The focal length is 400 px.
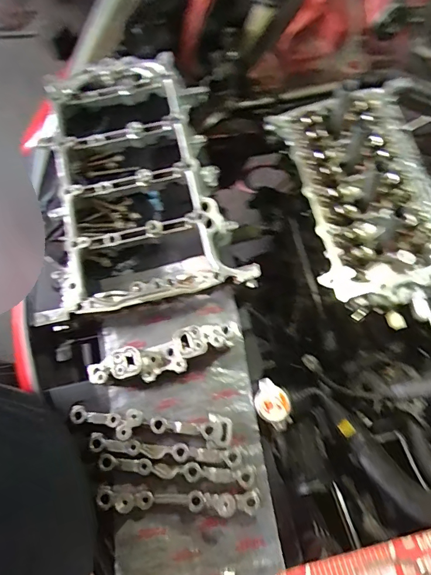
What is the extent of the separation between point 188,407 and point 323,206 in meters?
0.413

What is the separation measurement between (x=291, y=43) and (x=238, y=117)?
0.185 meters

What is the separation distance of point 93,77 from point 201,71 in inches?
10.29

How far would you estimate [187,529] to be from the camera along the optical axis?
0.465m

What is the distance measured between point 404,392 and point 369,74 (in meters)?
0.752

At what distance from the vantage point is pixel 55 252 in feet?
1.998

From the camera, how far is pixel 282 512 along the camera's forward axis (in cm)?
48.6

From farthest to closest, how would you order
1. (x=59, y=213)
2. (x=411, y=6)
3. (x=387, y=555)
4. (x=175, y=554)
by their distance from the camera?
(x=411, y=6)
(x=59, y=213)
(x=175, y=554)
(x=387, y=555)

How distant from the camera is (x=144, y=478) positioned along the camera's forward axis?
1.600 feet

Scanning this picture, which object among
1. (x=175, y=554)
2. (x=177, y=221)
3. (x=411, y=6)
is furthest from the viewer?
(x=411, y=6)

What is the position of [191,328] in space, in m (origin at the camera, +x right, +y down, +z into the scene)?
(-0.030, 0.052, 0.504)

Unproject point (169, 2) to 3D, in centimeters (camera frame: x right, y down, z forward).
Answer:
(-8.6, -53.2, 75.3)

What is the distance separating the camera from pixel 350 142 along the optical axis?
0.764 m

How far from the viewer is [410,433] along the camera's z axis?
0.590 m

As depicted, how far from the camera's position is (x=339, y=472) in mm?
625

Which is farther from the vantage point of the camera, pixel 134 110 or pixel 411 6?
pixel 411 6

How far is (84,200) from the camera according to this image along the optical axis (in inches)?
23.15

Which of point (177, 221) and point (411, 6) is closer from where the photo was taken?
point (177, 221)

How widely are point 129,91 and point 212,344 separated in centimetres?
41.2

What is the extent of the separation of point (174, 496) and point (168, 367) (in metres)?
0.150

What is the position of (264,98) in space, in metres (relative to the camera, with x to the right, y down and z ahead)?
(0.111, -0.427, 0.914)

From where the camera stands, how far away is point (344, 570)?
1.287 ft
